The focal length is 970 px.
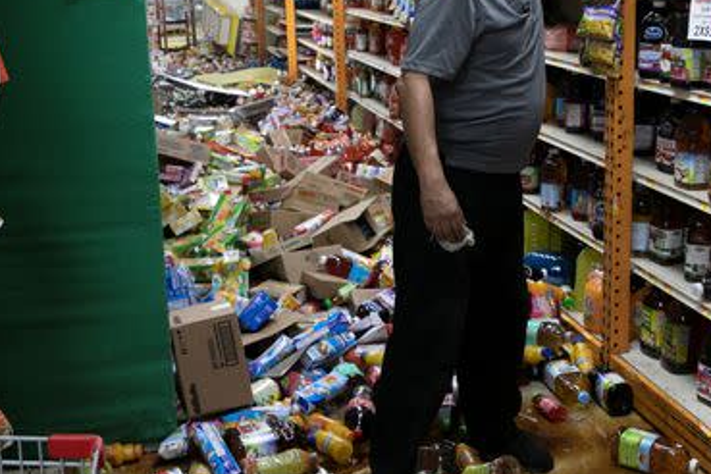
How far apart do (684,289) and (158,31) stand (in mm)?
15534

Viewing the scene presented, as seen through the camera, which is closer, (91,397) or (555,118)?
(91,397)

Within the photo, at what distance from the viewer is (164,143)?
6.21 metres

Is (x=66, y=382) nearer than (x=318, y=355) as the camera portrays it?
Yes

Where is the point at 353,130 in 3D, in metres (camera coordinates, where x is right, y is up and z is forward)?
(-0.01, 1.05, 9.42)

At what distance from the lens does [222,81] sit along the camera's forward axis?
38.7 feet

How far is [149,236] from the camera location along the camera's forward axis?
145 inches

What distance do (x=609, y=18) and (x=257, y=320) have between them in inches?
83.1

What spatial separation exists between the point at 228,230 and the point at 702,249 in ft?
9.14

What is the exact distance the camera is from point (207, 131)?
820 cm

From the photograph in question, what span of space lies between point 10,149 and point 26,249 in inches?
14.4

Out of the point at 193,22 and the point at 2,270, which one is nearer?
the point at 2,270

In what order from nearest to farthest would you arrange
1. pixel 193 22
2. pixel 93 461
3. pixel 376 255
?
pixel 93 461
pixel 376 255
pixel 193 22

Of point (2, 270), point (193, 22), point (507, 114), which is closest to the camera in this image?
point (507, 114)

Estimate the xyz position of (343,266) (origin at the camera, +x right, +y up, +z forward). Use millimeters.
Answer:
(-58, -160, 5361)

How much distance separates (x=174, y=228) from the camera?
17.8 ft

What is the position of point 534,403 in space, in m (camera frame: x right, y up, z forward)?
(0.74, -0.69, 4.01)

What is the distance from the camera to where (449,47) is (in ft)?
9.34

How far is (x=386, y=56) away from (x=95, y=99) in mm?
5450

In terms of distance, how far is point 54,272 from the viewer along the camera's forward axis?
362 centimetres

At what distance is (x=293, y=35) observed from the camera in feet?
42.8

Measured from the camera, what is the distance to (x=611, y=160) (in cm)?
396

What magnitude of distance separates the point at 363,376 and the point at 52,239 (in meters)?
1.46
